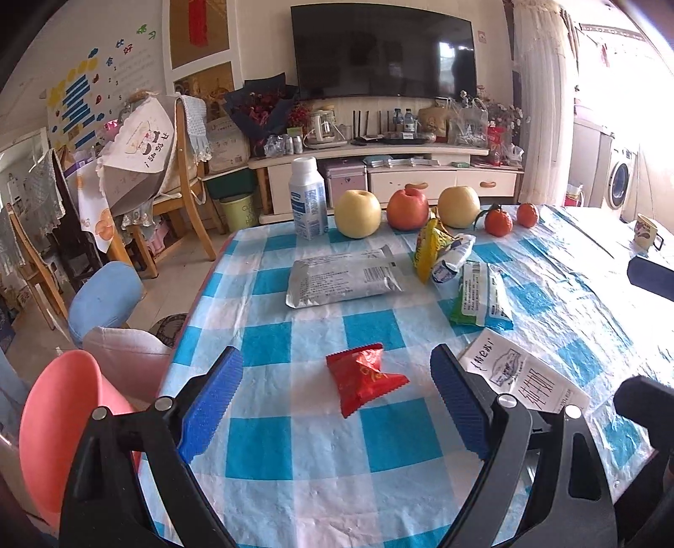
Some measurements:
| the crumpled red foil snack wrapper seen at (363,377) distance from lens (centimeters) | 18.2 |
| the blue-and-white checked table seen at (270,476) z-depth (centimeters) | 14.7 |
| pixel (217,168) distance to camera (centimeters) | 132.4 |
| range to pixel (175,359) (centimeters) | 23.2 |
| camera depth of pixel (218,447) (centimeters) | 16.4 |
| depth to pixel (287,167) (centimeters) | 128.6 |
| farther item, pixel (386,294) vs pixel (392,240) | pixel (392,240) |
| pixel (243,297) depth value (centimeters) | 32.5 |
